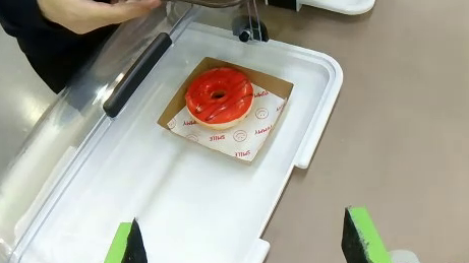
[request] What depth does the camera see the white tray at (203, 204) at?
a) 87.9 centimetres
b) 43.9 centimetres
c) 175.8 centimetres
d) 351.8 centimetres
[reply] b
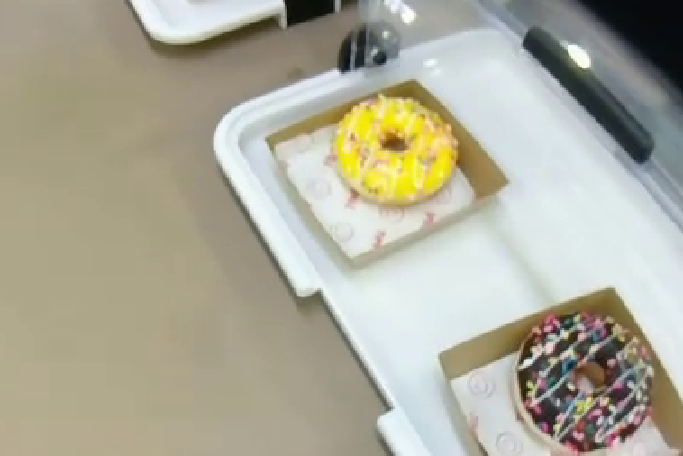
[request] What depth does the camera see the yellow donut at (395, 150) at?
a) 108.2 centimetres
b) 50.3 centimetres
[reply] b
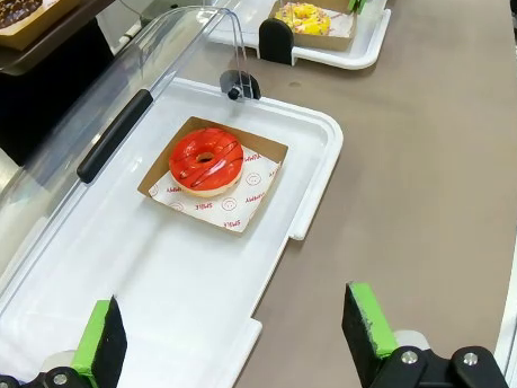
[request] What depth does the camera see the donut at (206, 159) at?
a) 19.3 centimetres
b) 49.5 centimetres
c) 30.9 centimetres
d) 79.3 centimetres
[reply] b
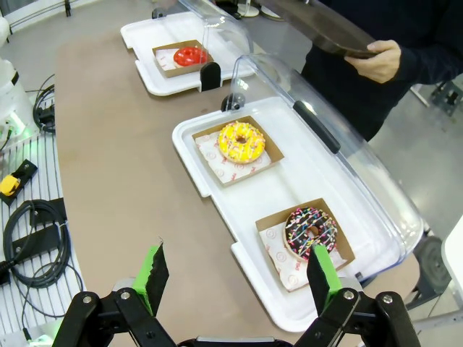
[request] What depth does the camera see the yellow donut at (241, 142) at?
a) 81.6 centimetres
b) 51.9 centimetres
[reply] b
